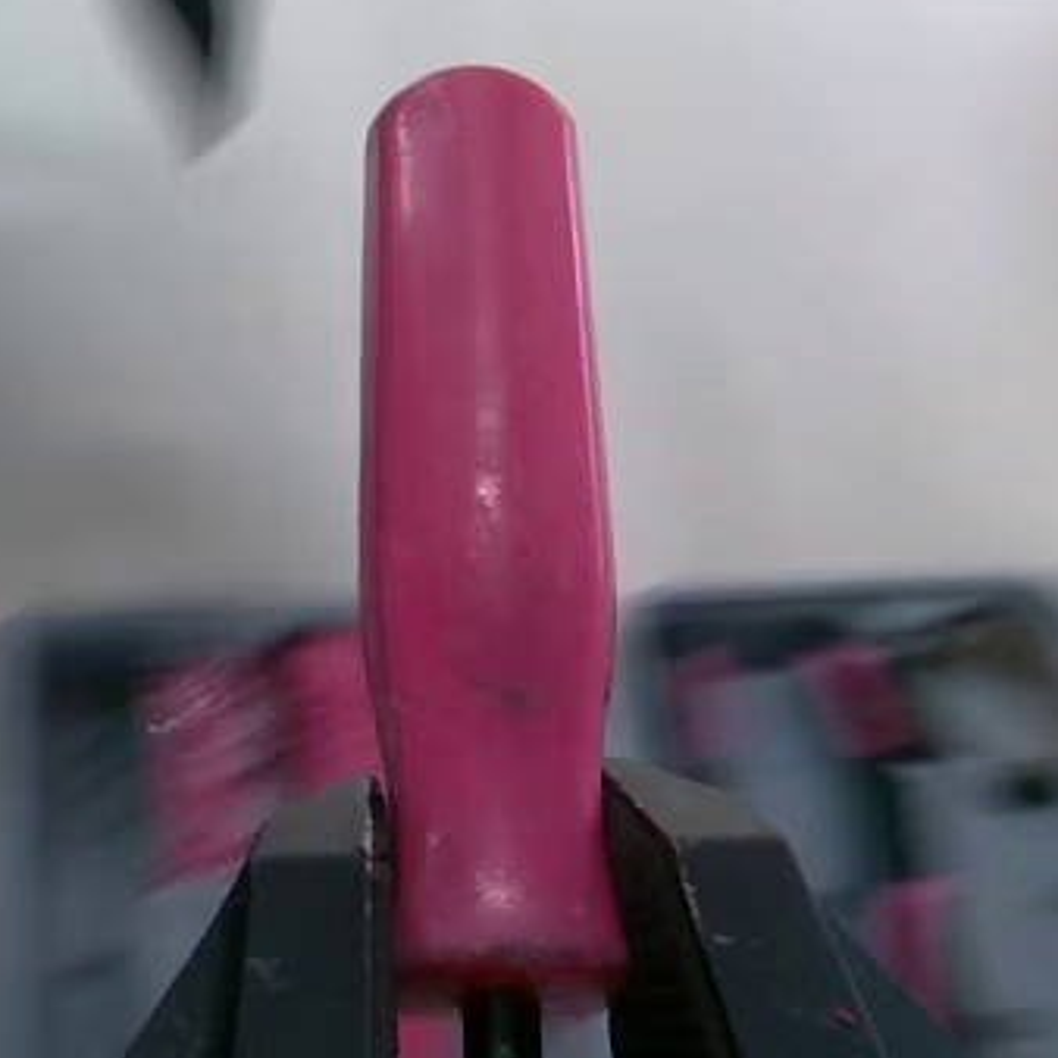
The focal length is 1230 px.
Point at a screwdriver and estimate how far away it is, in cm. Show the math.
Position in the image: (486, 555)
Opposite edges: (387, 765), (599, 759)
Size in the image = √((599 − 387)² + (765 − 759)²) = 212 px
Physical size ≈ 1.6 cm
Distance = focal length × physical size / size in the image = 1230 × 1.6 / 212 = 9.3 cm
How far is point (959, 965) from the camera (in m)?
0.24
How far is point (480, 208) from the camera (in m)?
0.11
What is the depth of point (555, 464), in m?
0.10
